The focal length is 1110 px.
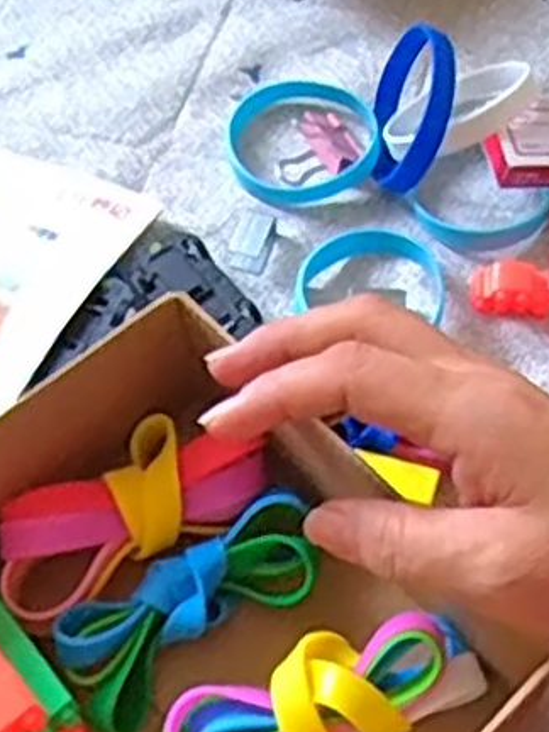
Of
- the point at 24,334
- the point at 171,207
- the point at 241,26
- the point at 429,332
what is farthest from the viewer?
the point at 241,26

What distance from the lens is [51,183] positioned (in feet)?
1.575

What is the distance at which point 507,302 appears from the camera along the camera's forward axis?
437 millimetres

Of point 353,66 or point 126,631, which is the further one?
point 353,66

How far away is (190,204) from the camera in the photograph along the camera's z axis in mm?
484

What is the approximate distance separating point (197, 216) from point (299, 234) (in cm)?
4.5

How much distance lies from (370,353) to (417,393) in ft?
0.060

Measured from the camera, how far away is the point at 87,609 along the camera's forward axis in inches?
14.31

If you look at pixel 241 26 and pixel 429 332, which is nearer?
pixel 429 332

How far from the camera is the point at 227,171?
0.489 metres

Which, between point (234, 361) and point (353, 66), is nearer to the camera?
point (234, 361)

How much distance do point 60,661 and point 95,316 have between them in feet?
0.443

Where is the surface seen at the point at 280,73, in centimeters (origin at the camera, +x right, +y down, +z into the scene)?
(0.3, -13.8, 51.8)

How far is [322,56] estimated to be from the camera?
0.523m

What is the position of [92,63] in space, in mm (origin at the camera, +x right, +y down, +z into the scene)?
(-85, -143, 527)

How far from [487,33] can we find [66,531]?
12.18 inches

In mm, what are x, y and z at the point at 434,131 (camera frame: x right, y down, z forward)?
(66, -97, 450)

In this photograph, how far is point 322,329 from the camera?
1.075 feet

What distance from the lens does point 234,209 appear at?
0.478 metres

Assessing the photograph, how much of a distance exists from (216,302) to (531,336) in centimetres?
12.6

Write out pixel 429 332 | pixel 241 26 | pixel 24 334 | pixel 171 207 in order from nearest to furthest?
pixel 429 332 → pixel 24 334 → pixel 171 207 → pixel 241 26

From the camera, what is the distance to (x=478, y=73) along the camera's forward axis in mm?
490

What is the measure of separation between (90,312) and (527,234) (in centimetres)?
18.2
